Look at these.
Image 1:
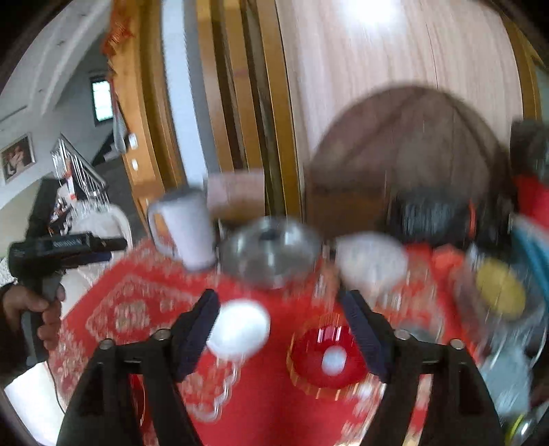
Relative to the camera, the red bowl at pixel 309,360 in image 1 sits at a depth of 34.9 cm.
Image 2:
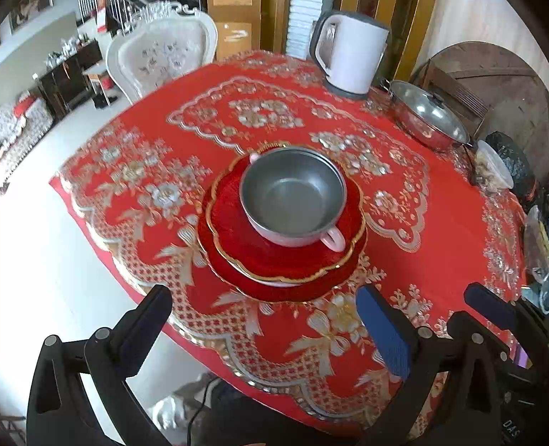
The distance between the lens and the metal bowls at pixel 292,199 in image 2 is 24.1 cm.
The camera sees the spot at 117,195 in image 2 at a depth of 30.6 cm.
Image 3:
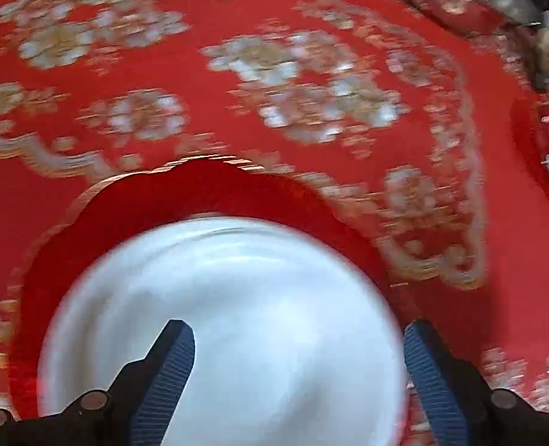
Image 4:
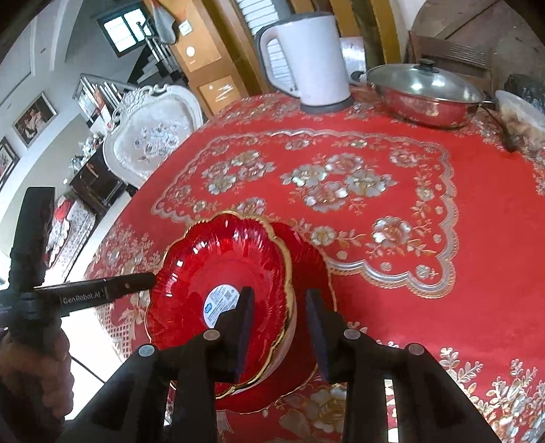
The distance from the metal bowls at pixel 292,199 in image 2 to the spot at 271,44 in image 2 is 124.5 cm.
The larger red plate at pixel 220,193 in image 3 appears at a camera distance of 17.8 cm.
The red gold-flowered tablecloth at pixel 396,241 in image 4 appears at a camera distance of 22.1 cm.
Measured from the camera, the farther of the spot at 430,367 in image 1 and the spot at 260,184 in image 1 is the spot at 260,184 in image 1.
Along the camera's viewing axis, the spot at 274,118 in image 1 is 87.4 cm out.
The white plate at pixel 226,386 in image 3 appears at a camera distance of 16.2 cm.
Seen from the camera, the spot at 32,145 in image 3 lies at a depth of 20.2 cm.
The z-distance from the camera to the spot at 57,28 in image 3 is 23.4 cm.
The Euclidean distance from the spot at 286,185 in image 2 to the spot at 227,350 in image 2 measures 20.5 cm.
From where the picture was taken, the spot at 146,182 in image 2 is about 32.3 cm away.
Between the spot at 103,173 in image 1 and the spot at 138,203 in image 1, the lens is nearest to the spot at 138,203 in image 1.
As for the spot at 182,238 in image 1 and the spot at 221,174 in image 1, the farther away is the spot at 221,174 in image 1.
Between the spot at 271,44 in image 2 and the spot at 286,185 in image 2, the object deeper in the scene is the spot at 271,44 in image 2.
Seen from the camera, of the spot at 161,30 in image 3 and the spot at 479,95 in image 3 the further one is the spot at 479,95 in image 3.
